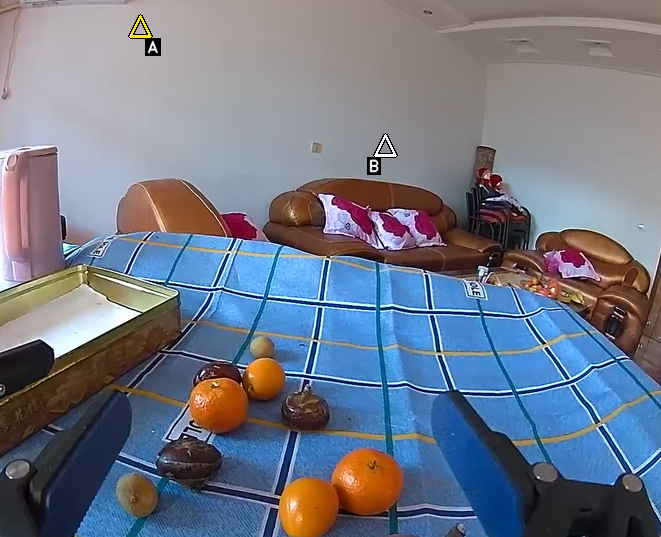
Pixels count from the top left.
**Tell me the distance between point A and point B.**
around 2.47 metres

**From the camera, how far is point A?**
around 1.91 metres

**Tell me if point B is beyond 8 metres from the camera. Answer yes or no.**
no

